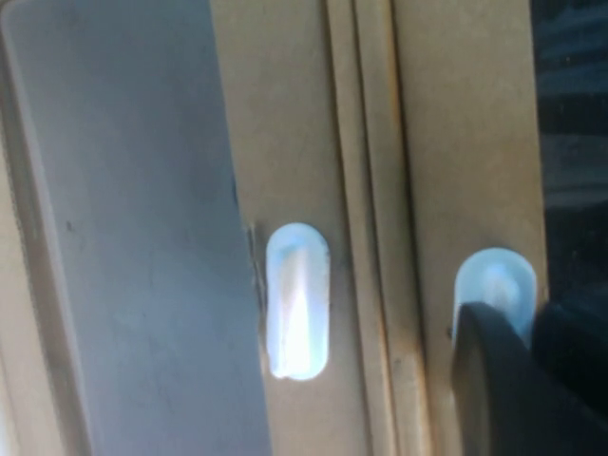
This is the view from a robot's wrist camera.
Could you tell me the width of the white oval handle? In cm, please.
1.4
How long is the white oval handle, as best you can tell? In cm, please.
3.8
